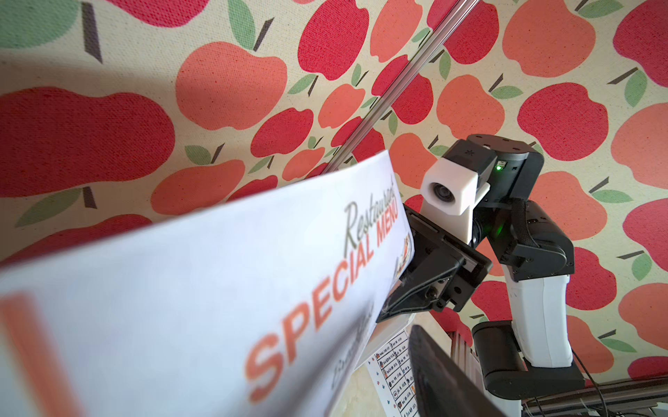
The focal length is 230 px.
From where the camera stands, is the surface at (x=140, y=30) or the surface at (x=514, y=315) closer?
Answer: surface at (x=140, y=30)
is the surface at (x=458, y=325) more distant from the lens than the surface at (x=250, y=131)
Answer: Yep.
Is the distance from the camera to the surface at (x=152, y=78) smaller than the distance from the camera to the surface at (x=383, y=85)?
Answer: Yep.
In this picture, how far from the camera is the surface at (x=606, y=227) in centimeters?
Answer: 59
